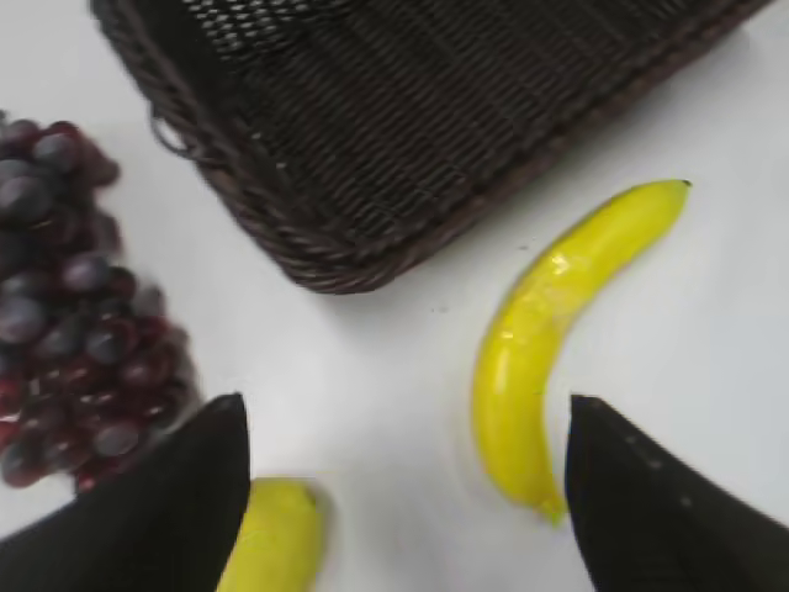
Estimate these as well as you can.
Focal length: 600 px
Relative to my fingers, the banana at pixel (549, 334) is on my right.
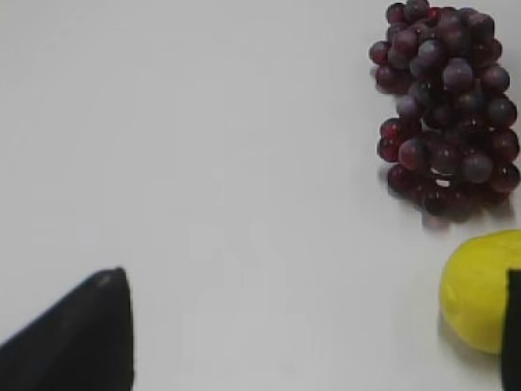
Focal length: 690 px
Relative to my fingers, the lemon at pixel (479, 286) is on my right.
